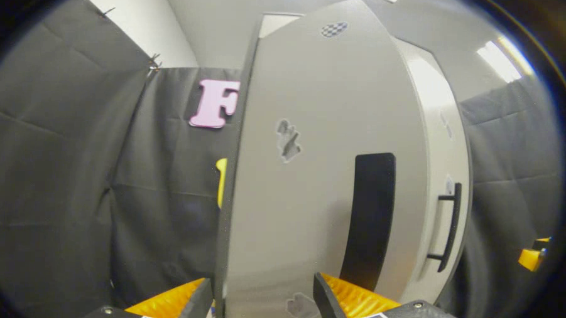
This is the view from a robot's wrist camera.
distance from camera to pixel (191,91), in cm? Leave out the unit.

105.3

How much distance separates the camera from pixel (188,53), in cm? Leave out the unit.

224.5

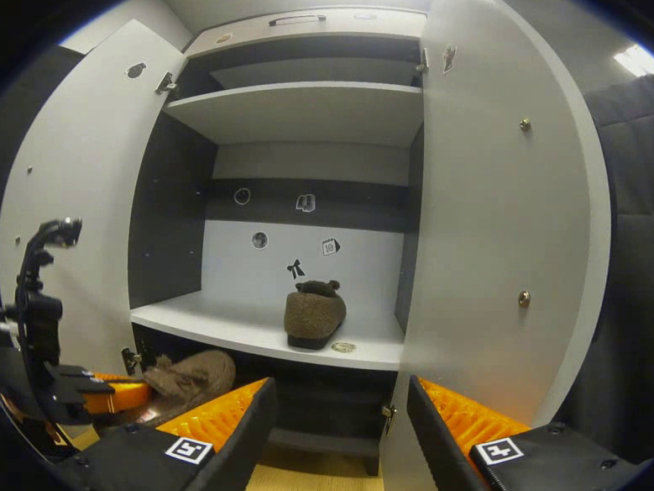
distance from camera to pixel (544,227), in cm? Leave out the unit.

8.7

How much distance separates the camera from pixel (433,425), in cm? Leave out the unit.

8.2

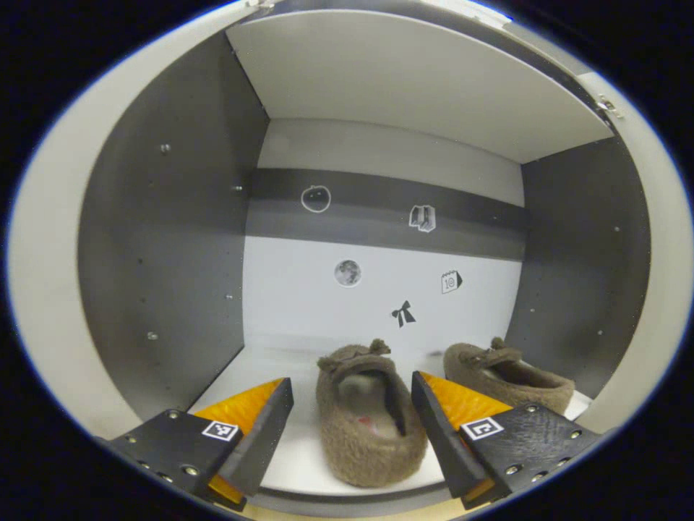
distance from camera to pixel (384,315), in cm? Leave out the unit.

35.2

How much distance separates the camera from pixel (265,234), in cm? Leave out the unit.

33.5

